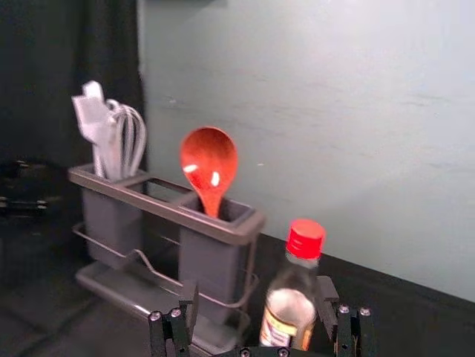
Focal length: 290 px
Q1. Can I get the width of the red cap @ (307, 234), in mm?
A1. 27 mm

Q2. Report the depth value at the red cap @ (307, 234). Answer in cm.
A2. 23.9 cm

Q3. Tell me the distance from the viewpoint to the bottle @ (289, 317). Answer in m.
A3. 0.258 m

